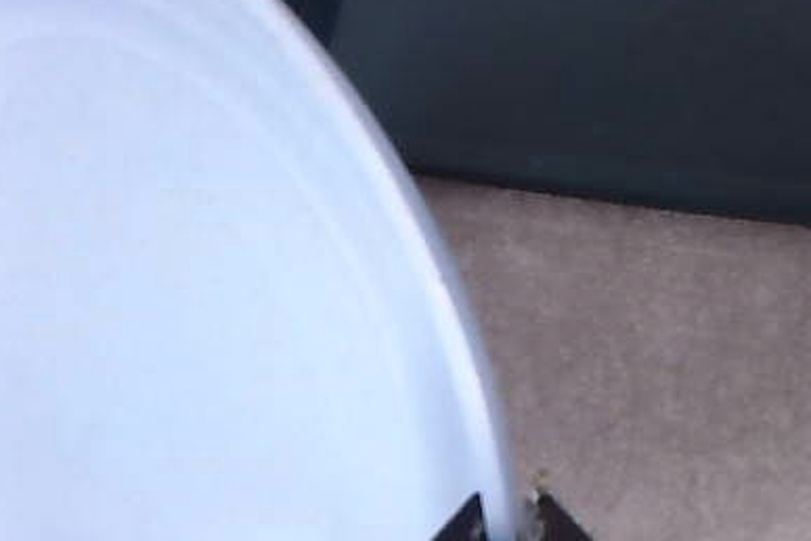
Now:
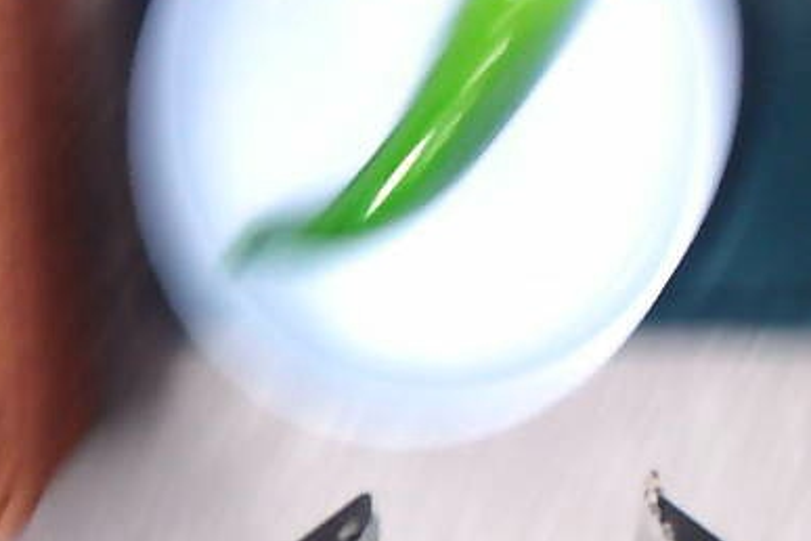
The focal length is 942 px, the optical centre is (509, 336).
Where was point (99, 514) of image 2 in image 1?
hidden
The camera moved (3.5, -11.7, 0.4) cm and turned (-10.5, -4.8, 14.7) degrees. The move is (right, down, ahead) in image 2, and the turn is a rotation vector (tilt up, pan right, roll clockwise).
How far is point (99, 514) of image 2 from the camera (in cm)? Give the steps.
Match in image 1: hidden, so can't triangulate
Depth ≈ 39.2 cm
